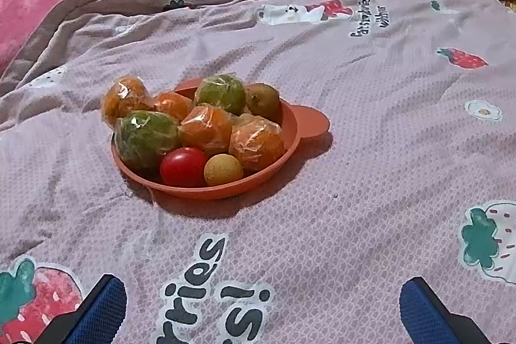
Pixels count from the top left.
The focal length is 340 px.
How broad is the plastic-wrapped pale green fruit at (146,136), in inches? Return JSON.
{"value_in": 1.8}
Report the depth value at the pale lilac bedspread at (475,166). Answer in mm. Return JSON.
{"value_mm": 205}
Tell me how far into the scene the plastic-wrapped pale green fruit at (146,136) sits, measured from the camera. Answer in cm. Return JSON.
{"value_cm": 21.9}
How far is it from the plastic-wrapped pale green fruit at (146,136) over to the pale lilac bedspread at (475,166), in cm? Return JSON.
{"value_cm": 22.7}
